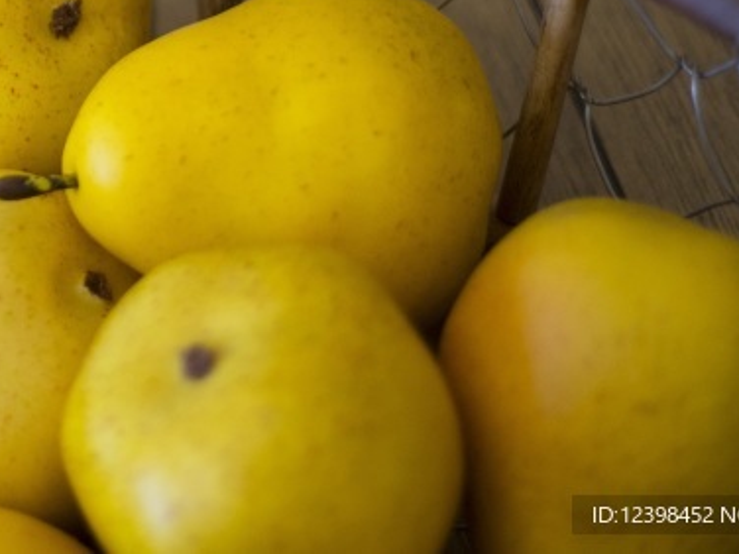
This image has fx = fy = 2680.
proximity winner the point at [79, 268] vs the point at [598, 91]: The point at [79, 268]
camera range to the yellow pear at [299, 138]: 56.9 cm
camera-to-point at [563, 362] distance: 53.5 cm
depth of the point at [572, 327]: 53.6 cm
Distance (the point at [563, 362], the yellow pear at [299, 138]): 7.3 cm
